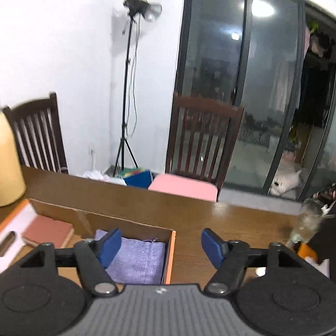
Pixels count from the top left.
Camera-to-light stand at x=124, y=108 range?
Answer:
The distance from the camera to the light stand at x=124, y=108 comes out to 156.4 centimetres.
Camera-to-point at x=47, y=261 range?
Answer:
The distance from the camera to the point at x=47, y=261 comes out to 6.2 centimetres.
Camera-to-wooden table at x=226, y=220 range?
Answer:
The distance from the camera to the wooden table at x=226, y=220 comes out to 46.1 centimetres.
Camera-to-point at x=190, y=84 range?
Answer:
The distance from the camera to the point at x=190, y=84 comes out to 169.1 centimetres.
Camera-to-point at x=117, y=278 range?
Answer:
The distance from the camera to the point at x=117, y=278 comes out to 26.0 centimetres.
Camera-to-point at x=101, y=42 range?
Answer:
The distance from the camera to the point at x=101, y=42 comes out to 126.5 centimetres.
